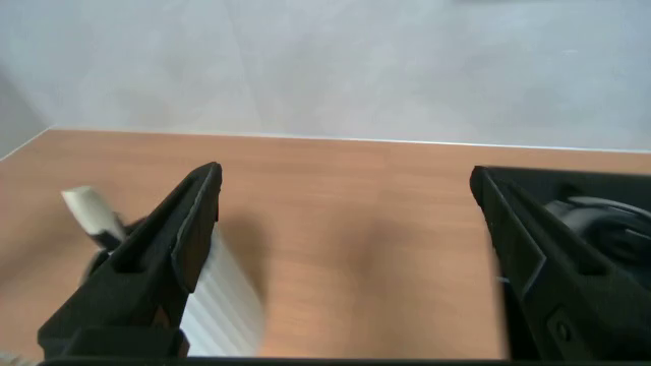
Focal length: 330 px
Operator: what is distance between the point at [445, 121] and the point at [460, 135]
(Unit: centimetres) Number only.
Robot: 5.1
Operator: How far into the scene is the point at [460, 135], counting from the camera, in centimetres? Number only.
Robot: 73.4
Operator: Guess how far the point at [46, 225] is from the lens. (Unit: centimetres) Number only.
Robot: 74.4
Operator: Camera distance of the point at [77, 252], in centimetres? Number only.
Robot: 66.4
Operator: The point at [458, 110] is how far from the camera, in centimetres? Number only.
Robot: 69.2
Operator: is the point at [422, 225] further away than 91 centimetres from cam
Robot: nope
